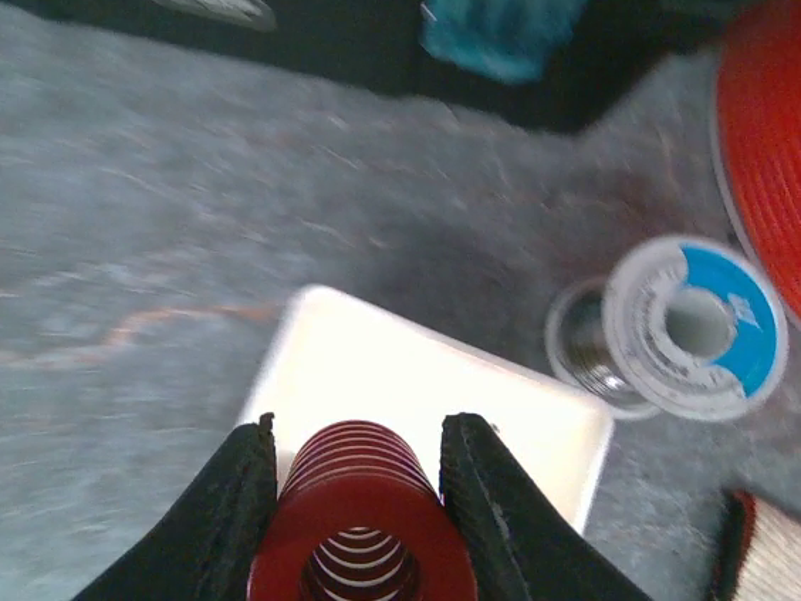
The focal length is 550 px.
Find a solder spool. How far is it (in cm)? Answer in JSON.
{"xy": [682, 337], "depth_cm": 18.9}
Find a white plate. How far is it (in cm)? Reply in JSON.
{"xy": [344, 360], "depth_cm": 21.0}
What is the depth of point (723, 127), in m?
0.267
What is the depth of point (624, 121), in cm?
27.7
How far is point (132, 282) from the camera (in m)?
0.253
